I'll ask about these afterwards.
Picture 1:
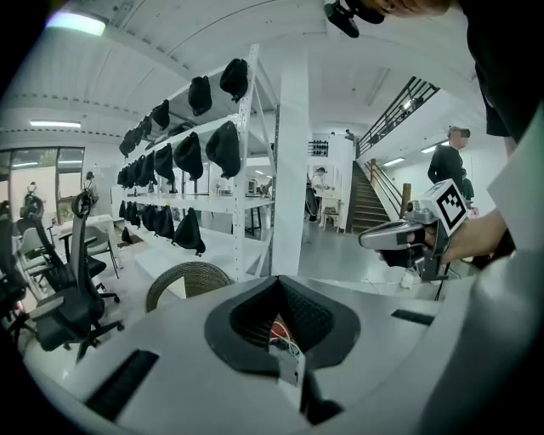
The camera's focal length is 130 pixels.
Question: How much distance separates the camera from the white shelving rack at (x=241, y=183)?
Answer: 0.542 m

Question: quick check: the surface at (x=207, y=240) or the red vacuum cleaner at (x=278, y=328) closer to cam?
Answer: the red vacuum cleaner at (x=278, y=328)

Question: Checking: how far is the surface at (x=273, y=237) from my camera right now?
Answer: 1.024 m

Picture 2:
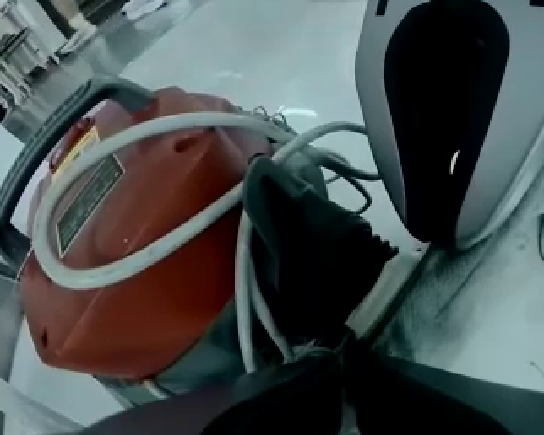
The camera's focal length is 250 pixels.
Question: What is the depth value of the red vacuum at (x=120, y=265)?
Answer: 0.093 m

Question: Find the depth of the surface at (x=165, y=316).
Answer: 0.117 m

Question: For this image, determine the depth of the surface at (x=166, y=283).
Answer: 0.113 m

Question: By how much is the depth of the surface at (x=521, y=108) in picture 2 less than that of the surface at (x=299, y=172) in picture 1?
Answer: 0.856 m

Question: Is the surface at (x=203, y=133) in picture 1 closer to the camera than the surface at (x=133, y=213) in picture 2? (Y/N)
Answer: N

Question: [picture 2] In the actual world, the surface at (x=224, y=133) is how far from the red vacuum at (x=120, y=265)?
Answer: 0.078 m

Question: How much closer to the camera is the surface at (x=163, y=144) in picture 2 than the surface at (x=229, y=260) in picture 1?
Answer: 0.700 m

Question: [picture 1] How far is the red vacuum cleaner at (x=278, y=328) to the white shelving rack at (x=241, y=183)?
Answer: 0.735 m

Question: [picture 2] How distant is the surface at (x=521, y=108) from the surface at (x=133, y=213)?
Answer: 0.146 m

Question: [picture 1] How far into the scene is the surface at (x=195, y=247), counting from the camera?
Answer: 0.624 m

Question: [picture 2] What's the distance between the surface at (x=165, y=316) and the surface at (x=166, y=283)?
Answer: 0.018 m

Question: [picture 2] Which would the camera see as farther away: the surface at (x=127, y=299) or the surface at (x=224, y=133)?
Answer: the surface at (x=224, y=133)

